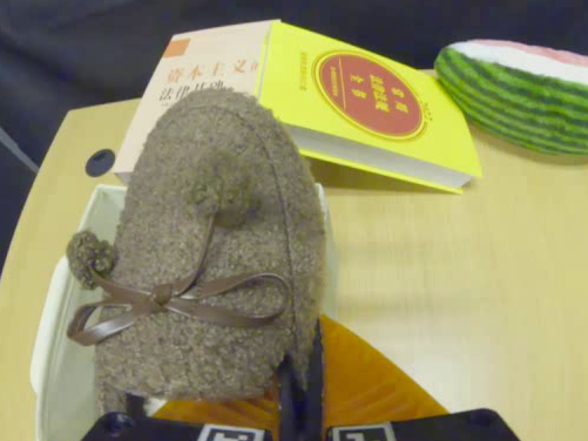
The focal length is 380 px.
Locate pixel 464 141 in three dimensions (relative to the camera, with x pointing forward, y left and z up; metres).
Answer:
(0.407, -0.202, 0.102)

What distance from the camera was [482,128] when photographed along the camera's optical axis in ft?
1.42

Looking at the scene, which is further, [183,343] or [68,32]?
[68,32]

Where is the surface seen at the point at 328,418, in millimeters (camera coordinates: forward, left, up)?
(86, -9, -61)

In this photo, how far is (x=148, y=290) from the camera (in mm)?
102

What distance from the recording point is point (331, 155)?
0.34 m

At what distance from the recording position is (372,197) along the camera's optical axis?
430 mm

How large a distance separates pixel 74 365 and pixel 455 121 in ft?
1.65

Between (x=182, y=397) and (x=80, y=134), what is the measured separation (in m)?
0.63

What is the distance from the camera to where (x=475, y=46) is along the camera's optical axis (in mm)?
376

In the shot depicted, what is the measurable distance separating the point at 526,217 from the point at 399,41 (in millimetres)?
410

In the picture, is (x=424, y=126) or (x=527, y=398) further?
(x=424, y=126)

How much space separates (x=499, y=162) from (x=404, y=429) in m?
0.45

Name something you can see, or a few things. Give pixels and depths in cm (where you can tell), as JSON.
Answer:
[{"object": "light wooden table", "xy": [565, 273], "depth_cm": 34.0}, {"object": "brown fuzzy shoe", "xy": [211, 237], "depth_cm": 11.0}, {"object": "watermelon plush", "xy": [541, 97], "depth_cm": 33.1}, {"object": "white storage box", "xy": [53, 327]}, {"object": "paler book", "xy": [193, 77], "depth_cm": 40.2}, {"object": "yellow book", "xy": [370, 102], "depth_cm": 36.4}]

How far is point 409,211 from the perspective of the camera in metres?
0.41

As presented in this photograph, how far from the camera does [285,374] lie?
0.10m

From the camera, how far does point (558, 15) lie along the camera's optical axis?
18.77 inches
